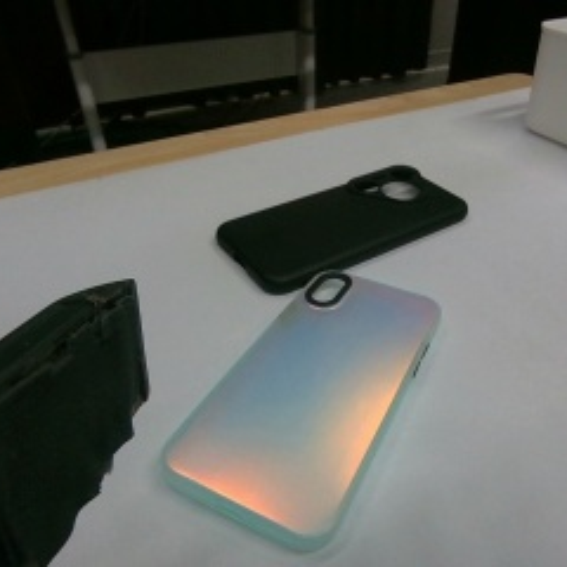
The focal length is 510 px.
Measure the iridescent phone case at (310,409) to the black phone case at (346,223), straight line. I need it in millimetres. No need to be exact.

147mm.

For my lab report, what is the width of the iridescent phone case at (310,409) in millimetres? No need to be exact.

75mm.

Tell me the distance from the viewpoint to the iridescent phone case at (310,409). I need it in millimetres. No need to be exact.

221mm.

